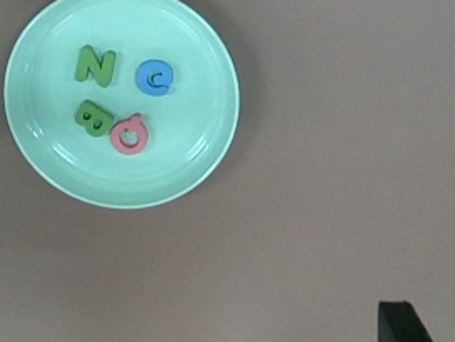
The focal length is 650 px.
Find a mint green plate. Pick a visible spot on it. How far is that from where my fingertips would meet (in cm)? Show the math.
Where the fingertips would meet: pixel (187, 314), depth ≈ 16.4 cm
Mint green plate: pixel (144, 25), depth ≈ 54.9 cm
Forward = object depth − fingertip depth = 54.9 − 16.4 = 38.5 cm
Right of the fingertips ≈ -6.2 cm
Down from the fingertips ≈ -10.5 cm
Straight-line distance = √(forward² + right² + down²) = √(38.5² + (-6.2)² + (-10.5)²) = 40.4 cm
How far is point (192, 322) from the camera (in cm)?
62.9
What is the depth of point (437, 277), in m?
0.615
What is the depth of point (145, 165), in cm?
57.9
